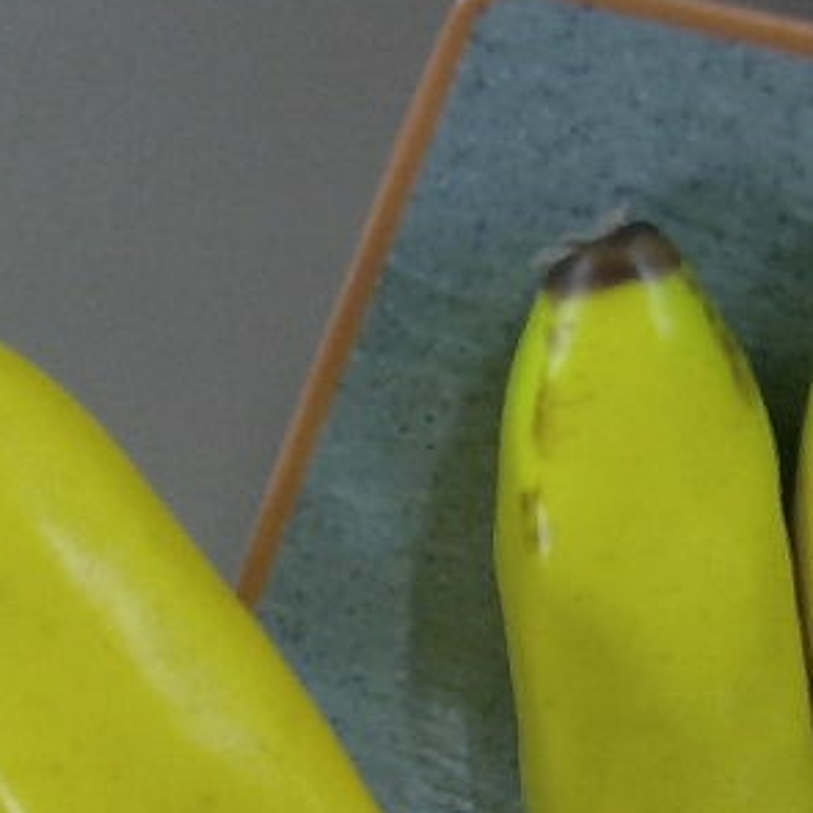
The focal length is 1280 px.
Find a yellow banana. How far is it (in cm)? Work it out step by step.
Pixel: (665, 745)
Edges: (523, 762), (810, 724)
Apparent size = √((810 − 523)² + (762 − 724)²) = 290 px
True size ≈ 3.5 cm
Distance = focal length × true size ÷ apparent size = 1280 × 3.5 ÷ 290 = 15.4 cm
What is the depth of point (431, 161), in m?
0.166
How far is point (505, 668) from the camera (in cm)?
18.5
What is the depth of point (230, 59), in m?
0.237
